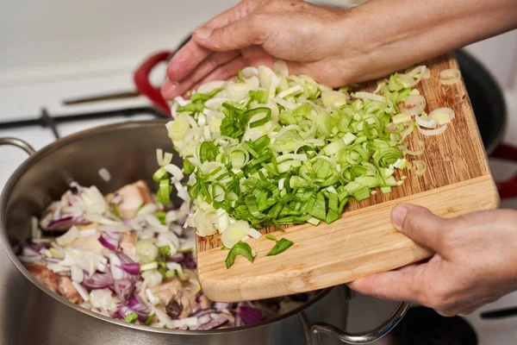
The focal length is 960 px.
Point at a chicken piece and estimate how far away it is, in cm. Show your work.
Location: (132, 198)
Endpoints: (118, 211), (146, 185)
Apparent size = √((146 − 118)² + (211 − 185)²) = 38 px
True size ≈ 4.0 cm
Distance = focal length × true size ÷ apparent size = 960 × 4.0 ÷ 38 = 101.1 cm
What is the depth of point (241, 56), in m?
0.96
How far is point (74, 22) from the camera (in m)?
1.29
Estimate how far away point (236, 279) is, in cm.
76.1
